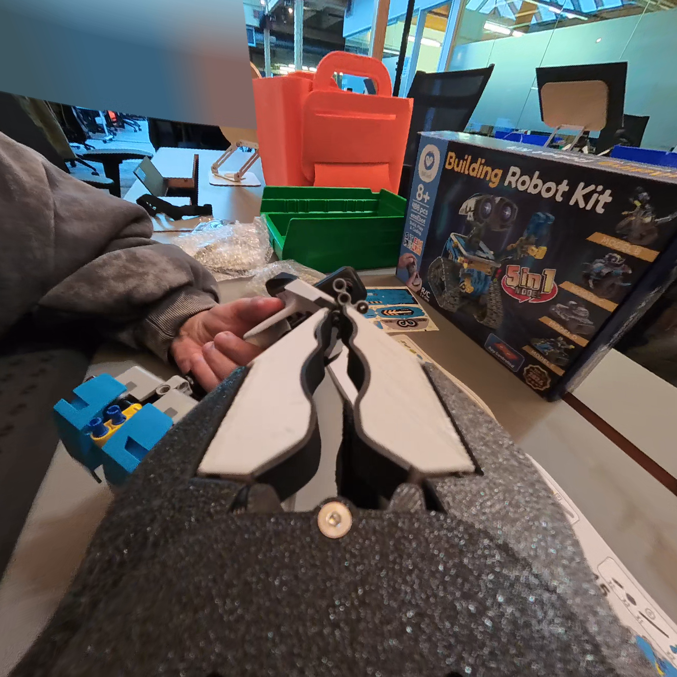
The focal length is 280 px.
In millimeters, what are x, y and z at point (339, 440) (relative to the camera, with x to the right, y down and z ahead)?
(0, 95, 265)

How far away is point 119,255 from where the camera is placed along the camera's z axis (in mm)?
285

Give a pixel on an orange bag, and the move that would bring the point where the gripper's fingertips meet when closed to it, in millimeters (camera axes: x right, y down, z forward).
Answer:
(329,124), offset (-16, -406, 407)

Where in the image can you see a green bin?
(329, 227)

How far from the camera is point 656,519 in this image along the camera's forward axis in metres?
0.236

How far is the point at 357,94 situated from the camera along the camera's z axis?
1.804 feet

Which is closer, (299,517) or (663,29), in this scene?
(299,517)

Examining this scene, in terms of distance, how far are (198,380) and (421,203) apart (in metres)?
0.393

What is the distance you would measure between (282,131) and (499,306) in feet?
1.812

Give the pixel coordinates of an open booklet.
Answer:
(616,580)

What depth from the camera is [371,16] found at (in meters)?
4.767

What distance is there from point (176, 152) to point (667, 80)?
4300mm

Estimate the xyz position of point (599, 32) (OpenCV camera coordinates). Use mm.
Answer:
(2768, -3242, 3007)

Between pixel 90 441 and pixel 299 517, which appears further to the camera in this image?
pixel 90 441

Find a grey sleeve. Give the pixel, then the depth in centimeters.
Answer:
(91, 256), 30.1 centimeters

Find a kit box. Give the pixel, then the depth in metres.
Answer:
(531,256), 0.301 metres

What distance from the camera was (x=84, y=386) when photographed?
0.143 meters

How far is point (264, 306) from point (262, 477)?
0.550 feet

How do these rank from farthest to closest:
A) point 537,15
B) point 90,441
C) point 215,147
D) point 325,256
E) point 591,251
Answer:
point 537,15, point 215,147, point 325,256, point 591,251, point 90,441

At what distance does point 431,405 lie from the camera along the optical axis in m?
0.080

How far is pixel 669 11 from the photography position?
2580 millimetres

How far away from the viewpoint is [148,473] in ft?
0.207
